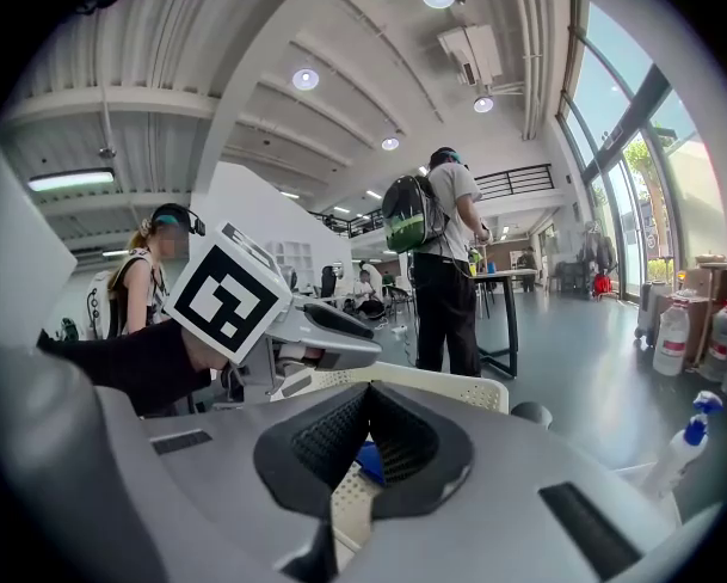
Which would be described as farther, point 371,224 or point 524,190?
point 371,224

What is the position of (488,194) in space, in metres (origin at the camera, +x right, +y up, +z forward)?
(3.659, 2.893, 4.279)

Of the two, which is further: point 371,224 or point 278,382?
point 371,224

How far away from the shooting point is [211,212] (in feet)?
7.43

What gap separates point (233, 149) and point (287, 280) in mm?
7286

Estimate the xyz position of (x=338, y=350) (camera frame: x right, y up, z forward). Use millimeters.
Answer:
(-23, -54, 159)

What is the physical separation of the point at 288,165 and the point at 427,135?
5036 mm

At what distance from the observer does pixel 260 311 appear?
103mm

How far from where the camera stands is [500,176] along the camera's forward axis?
3.92 meters

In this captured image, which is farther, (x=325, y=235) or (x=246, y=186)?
(x=325, y=235)

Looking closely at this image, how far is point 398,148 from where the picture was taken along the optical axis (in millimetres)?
5406

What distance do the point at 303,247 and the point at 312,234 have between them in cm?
44.2

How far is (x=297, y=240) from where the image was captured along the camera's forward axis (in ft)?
12.80

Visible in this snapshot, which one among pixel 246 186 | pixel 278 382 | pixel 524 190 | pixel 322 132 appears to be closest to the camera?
pixel 278 382

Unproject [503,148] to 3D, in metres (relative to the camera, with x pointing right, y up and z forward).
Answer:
(4.000, 4.184, 3.598)

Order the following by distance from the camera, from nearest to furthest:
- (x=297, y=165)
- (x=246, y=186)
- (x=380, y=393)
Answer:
(x=380, y=393) < (x=246, y=186) < (x=297, y=165)

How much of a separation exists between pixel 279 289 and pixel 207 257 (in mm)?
48

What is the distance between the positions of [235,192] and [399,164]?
534.9cm

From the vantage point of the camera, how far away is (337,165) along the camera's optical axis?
6.50 metres

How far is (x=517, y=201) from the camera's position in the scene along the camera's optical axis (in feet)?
12.21

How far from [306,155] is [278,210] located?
3.84 meters

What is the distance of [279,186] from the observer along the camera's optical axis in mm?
6403

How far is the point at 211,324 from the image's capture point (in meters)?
0.10
